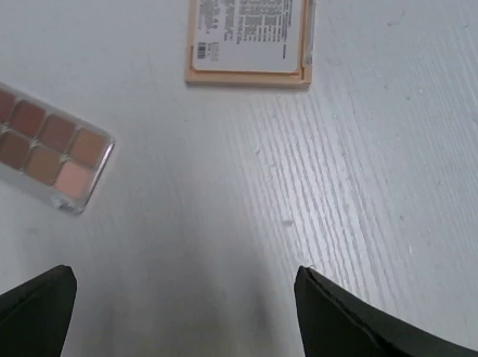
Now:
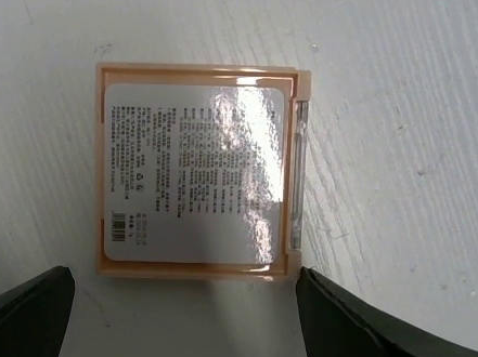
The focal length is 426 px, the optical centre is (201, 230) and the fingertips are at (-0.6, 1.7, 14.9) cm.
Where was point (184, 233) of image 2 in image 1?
[240, 53]
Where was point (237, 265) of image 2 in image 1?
[273, 73]
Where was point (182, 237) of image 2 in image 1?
[239, 56]
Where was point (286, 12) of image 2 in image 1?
out of view
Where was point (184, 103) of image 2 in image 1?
out of view
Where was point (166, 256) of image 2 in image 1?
[229, 67]
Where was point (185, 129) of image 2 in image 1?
out of view
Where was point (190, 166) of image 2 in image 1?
[245, 14]
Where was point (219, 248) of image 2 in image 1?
[261, 62]
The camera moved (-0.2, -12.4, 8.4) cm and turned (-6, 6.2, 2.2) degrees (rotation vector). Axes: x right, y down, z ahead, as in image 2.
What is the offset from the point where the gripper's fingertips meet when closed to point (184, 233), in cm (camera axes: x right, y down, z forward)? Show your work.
In image 1: (240, 53)
Lens distortion: small
Corrected for the turn = (240, 53) rotated by (6, -6.2, -2.2) degrees = (187, -2)
Disparity in y = -2 − 233 = -235 px
Pixels from centre = -2 − 230 = -232 px
Depth = (focal length × move down − pixels from centre × move ahead) ÷ disparity = (426 × (-12.4) − (-232) × 8.4) ÷ (-235) = (-5282.4 − (-1948.8)) ÷ (-235) = -3333.6 ÷ (-235) = 14.2 cm
Right of the camera = (x − centre x) × depth ÷ focal length = (184 − 201) × 14.2 ÷ 426 = -0.6 cm
Down from the camera = (y − centre y) × depth ÷ focal length = (233 − 230) × 14.2 ÷ 426 = 0.1 cm
Offset = (right, down, depth) − fingertips = (-0.6, 0.1, 14.2) − (-0.6, 1.7, 14.9) = (0.0, -1.6, -0.7) cm
Would closing now pinch that exact spot? maybe
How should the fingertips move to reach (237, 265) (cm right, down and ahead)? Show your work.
In image 1: (273, 73)
Lens distortion: small
Corrected for the turn = (273, 73) rotated by (6, -6.2, -2.2) degrees = (221, 20)
Disparity in y = 20 − 265 = -245 px
Pixels from centre = 20 − 230 = -210 px
Depth = (focal length × move down − pixels from centre × move ahead) ÷ disparity = (426 × (-12.4) − (-210) × 8.4) ÷ (-245) = (-5282.4 − (-1764)) ÷ (-245) = -3518.4 ÷ (-245) = 14.4 cm
Right of the camera = (x − centre x) × depth ÷ focal length = (237 − 201) × 14.4 ÷ 426 = 1.2 cm
Down from the camera = (y − centre y) × depth ÷ focal length = (265 − 230) × 14.4 ÷ 426 = 1.2 cm
Offset = (right, down, depth) − fingertips = (1.2, 1.2, 14.4) − (-0.6, 1.7, 14.9) = (1.8, -0.5, -0.5) cm
Would closing now pinch that exact spot? yes
